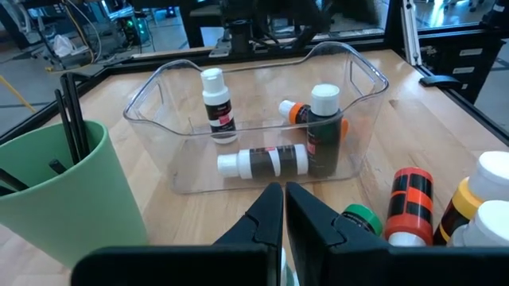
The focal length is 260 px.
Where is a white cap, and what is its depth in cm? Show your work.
Pixel: (326, 91)
Edge pixels: (312, 99), (338, 100)
Span in the image = sqrt((338 - 312)**2 + (100 - 99)**2) = 26 px
True span ~ 2.4 cm
Distance = focal length * true span / span in the image = 260 * 2.4 / 26 = 24.0 cm
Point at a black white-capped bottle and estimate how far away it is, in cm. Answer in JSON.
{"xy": [216, 92], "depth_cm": 29.5}
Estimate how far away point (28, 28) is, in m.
3.827
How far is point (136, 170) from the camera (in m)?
0.335
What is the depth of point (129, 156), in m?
0.361
